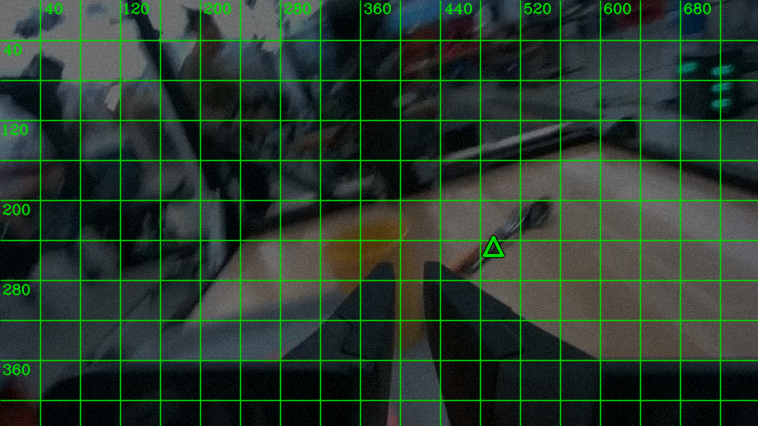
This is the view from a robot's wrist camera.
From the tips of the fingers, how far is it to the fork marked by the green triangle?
0.403 m
